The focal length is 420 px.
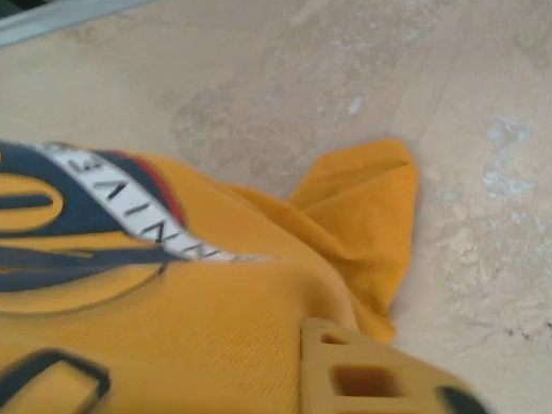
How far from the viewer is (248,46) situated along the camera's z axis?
15.02 inches

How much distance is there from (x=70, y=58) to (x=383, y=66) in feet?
1.162

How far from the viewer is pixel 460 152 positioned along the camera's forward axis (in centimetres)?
29.3

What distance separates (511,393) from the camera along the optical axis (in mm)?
259

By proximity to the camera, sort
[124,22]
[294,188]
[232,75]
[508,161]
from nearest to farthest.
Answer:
[508,161] < [294,188] < [232,75] < [124,22]

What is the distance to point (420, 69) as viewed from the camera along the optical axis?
0.314 metres

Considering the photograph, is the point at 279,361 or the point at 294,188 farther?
the point at 294,188

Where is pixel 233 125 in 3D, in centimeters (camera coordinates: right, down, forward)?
(-3.8, -7.3, 37.3)

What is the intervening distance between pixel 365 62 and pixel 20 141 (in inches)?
15.45

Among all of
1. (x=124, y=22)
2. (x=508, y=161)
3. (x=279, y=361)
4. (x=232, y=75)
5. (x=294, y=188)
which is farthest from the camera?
(x=124, y=22)

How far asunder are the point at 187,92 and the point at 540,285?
33.1 cm

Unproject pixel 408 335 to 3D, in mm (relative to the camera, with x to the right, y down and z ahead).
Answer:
(92, 89, 288)

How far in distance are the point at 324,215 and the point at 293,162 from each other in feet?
0.229

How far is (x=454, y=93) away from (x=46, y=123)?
42.3cm

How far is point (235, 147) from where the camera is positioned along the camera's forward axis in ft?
1.209

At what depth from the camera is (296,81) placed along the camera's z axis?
1.167 feet

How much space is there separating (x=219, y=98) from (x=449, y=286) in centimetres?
25.1

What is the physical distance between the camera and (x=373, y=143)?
31.5 centimetres

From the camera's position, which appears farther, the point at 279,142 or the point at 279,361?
the point at 279,142

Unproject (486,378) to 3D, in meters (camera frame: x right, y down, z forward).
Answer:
(0.135, 0.110, 0.265)

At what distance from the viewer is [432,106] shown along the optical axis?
0.306 metres

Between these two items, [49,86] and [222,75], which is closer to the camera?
[222,75]

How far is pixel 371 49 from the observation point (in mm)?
333
